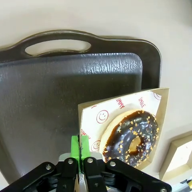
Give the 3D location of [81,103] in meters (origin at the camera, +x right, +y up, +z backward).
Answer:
(-0.022, -0.011, -0.221)

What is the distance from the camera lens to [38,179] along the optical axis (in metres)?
0.078

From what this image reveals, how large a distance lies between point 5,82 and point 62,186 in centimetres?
17.5

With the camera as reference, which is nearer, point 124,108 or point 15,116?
point 124,108

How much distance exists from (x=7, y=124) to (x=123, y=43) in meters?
0.219

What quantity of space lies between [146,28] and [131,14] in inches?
1.35

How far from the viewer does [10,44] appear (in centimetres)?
16.9

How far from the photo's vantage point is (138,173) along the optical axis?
3.34 inches

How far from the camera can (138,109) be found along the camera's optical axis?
175 millimetres

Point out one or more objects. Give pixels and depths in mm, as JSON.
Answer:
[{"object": "paper-lined carried box", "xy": [162, 116], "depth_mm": 204}, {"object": "chocolate donut", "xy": [130, 137], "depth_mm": 160}]

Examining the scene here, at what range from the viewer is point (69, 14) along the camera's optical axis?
0.175m

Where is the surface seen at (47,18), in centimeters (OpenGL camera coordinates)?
(-6.4, 10.6, -17.0)

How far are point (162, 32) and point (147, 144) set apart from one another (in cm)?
18.1

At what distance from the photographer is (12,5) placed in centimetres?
15.1

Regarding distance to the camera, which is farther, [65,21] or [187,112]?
[187,112]

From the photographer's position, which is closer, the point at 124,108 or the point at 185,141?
the point at 124,108

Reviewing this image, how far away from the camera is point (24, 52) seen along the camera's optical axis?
0.167m

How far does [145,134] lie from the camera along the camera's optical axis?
168 millimetres
